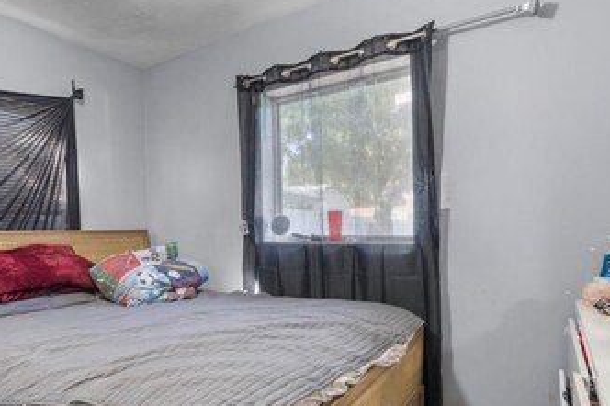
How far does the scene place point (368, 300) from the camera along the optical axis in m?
2.22

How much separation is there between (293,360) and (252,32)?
7.31 ft

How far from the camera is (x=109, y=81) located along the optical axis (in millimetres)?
3032

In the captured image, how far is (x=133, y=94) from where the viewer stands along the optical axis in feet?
10.6

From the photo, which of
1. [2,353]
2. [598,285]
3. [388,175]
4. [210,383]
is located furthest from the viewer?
[388,175]

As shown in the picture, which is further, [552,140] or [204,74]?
[204,74]

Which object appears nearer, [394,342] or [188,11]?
[394,342]

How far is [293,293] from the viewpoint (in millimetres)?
2440

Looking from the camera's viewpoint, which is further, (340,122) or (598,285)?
(340,122)

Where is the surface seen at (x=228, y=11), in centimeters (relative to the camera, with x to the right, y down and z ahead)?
(-47, -113, 255)

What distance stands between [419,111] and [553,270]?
0.89 meters

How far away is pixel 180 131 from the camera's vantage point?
3064 mm

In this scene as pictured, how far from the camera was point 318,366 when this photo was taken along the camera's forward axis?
117cm

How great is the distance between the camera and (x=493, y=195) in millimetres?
2046

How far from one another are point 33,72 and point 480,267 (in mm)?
2808

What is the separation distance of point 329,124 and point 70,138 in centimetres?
171

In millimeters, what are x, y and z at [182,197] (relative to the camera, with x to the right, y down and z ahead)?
(-916, -35, 3048)

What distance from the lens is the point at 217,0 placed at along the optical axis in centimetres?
241

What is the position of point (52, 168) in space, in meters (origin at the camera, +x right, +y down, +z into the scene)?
(-1.64, -0.22, 2.58)

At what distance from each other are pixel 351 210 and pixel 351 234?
0.41ft

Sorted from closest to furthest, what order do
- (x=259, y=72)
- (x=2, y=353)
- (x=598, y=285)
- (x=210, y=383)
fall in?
(x=210, y=383)
(x=2, y=353)
(x=598, y=285)
(x=259, y=72)

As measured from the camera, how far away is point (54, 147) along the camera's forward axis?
8.48 feet

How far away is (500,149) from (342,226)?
811 millimetres
